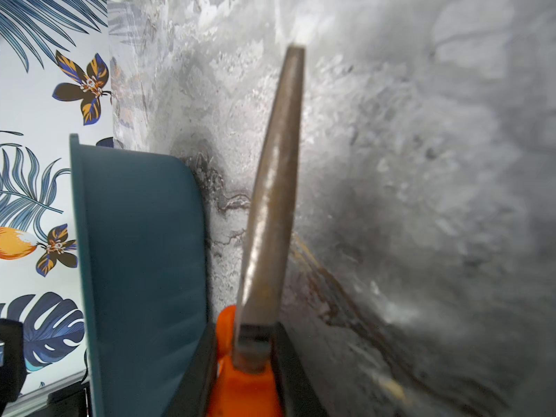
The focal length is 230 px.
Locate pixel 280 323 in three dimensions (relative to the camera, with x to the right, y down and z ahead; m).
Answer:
(0.000, 0.040, 0.089)

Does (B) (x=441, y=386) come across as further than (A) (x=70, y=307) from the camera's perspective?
No

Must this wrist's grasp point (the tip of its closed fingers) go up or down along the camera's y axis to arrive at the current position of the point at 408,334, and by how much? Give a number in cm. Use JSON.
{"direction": "up", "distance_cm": 2.0}

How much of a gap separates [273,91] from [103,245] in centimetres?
9.2

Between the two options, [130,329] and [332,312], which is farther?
[130,329]

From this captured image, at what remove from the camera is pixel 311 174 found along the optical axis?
0.08 m

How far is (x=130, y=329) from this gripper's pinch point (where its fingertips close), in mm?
57

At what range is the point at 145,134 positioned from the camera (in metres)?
0.23

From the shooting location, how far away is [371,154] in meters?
0.07

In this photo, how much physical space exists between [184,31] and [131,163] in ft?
0.30

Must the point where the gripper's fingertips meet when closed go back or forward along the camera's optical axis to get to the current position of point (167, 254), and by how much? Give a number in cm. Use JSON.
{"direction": "forward", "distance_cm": 2.1}

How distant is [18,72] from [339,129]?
0.62 m

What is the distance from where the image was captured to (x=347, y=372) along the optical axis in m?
0.08

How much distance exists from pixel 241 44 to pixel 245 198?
0.208 ft

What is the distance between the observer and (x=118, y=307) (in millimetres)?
97

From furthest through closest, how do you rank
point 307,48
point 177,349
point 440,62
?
1. point 177,349
2. point 307,48
3. point 440,62

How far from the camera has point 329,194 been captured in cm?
7.5

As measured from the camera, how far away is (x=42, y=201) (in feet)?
1.46

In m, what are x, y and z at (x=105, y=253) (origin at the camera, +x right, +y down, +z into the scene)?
(-0.074, 0.018, 0.092)

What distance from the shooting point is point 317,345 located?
0.08m

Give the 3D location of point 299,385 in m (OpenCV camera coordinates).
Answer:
(0.005, 0.043, 0.062)

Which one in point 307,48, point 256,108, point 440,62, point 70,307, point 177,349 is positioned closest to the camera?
point 440,62

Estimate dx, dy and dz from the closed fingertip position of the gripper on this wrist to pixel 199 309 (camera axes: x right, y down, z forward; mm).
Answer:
(-35, 7, 40)

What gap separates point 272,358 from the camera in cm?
7.5

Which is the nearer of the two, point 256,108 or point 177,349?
point 256,108

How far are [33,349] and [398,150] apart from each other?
0.86 meters
